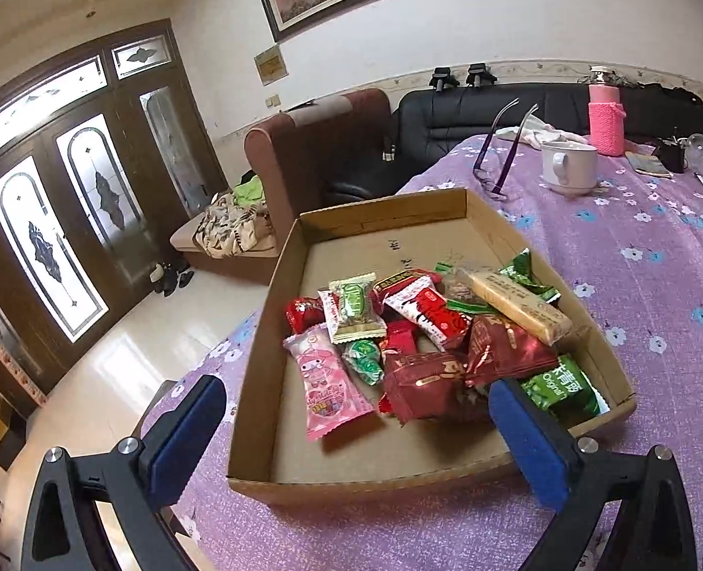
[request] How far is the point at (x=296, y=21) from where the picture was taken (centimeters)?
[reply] 162.7 centimeters
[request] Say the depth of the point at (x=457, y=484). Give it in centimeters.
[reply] 11.5 centimeters
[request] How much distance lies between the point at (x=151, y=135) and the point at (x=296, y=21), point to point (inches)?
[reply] 68.6 inches
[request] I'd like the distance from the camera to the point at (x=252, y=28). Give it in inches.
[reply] 71.2 inches
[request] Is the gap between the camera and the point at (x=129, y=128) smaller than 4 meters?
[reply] yes
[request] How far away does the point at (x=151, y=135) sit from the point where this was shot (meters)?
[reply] 2.304 meters
